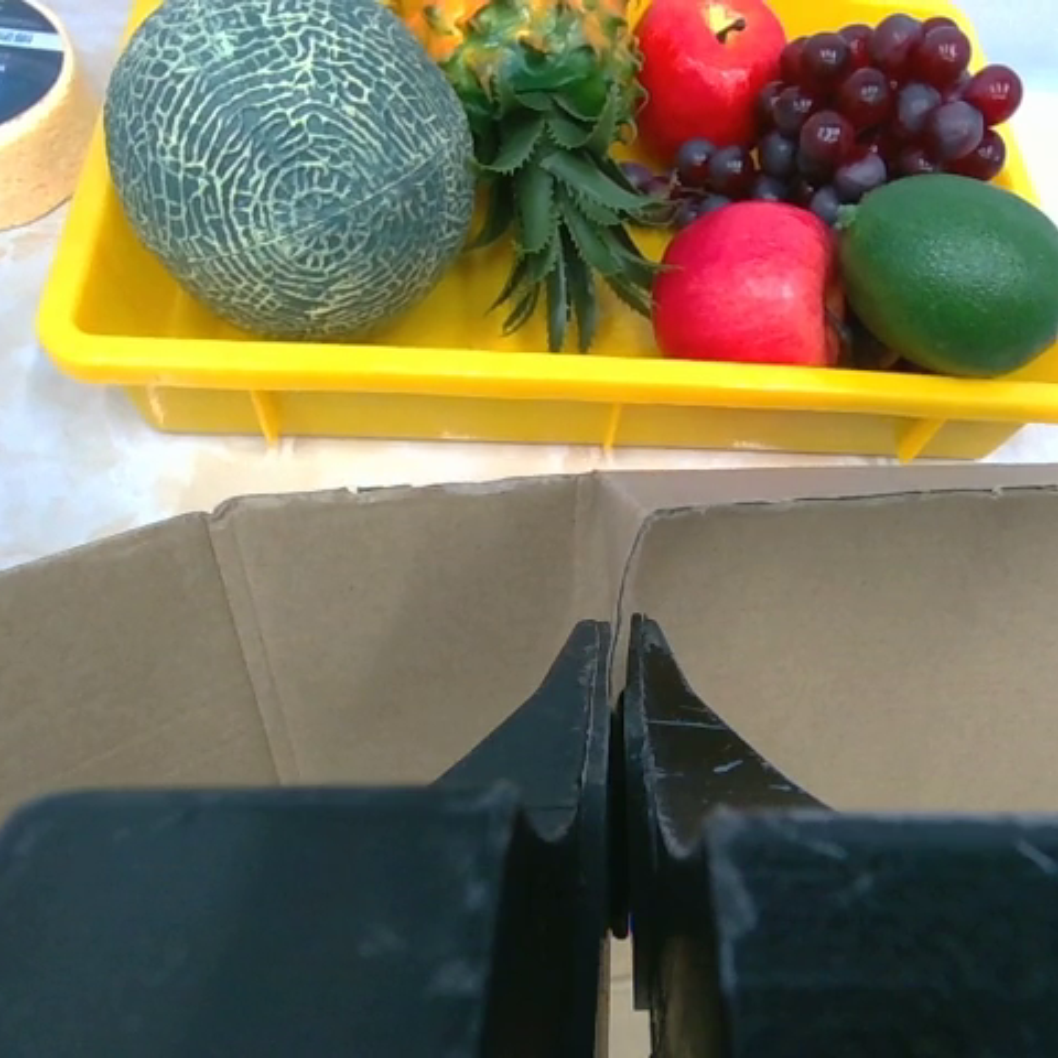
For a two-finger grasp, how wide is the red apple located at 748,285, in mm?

63 mm

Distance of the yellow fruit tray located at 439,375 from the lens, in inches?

10.9 in

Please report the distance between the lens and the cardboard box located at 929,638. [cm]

17.9 cm

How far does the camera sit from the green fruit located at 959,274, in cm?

27.9 cm

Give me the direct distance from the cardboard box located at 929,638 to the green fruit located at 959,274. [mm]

153 mm

